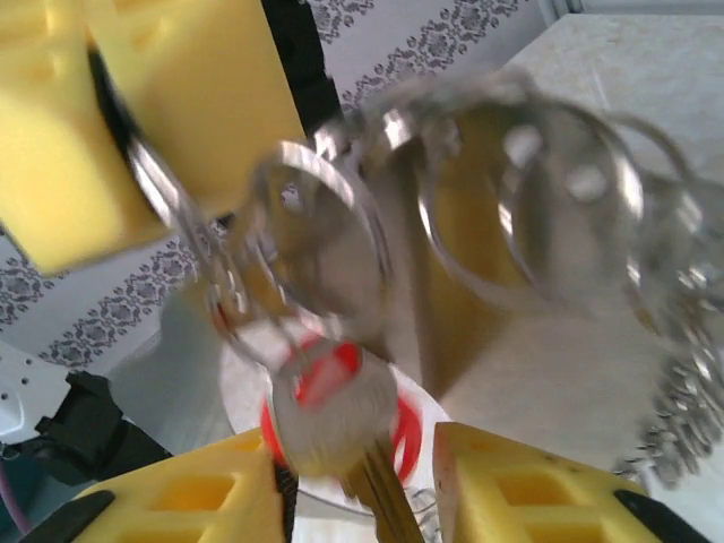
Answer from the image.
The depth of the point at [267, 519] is 2.8 inches.
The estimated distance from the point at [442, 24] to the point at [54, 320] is 29.9 inches.
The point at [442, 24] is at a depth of 25.2 inches.
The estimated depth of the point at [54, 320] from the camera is 28.1 inches.
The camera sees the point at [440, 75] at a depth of 26.6 inches.
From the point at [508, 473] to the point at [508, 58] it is 29.4 inches.
